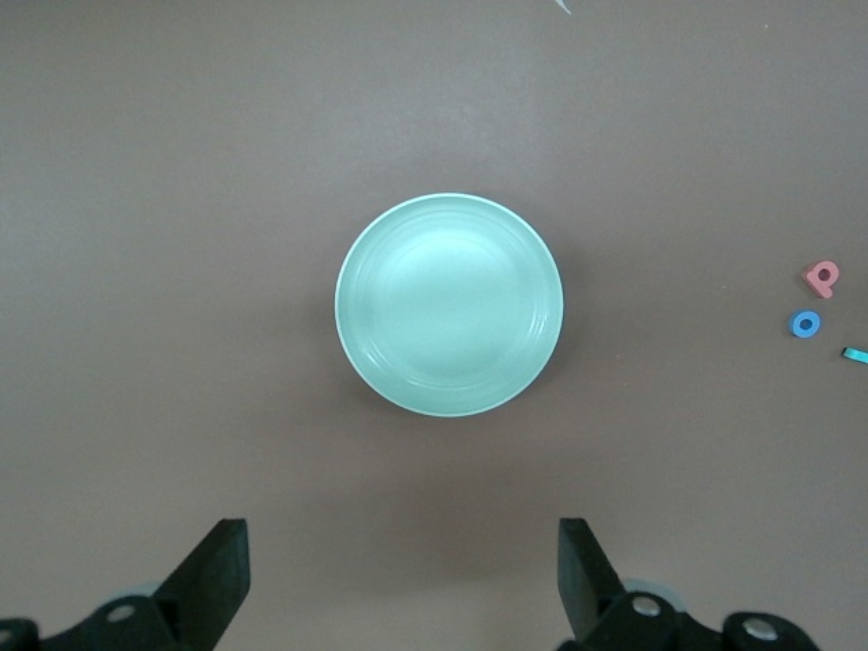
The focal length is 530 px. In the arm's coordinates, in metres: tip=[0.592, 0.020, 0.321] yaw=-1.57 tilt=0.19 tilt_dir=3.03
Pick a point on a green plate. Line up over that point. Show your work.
Green plate: at (449, 305)
Where the gripper would land: (433, 302)
Error right in the picture ≈ 0.015 m
Error up in the picture ≈ -0.003 m
Picture right, in the arm's axes = (cos(yaw), sin(yaw)) = (cos(-1.57), sin(-1.57)) = (0.001, -1.000)
Picture up, in the arm's axes = (-sin(yaw), cos(yaw)) = (1.000, 0.001)
Move = error right × picture right + error up × picture up = 0.015 × (0.001, -1.000) + (-0.003) × (1.000, 0.001) = (-0.003, -0.015) m
Target = tip + move = (0.592, 0.020) + (-0.003, -0.015) = (0.589, 0.005) m
Distance to move = √((-0.003)² + (-0.015)²) = 0.015 m
Lined up before the move (within 0.02 m)? 0.015 < 0.02, so yes
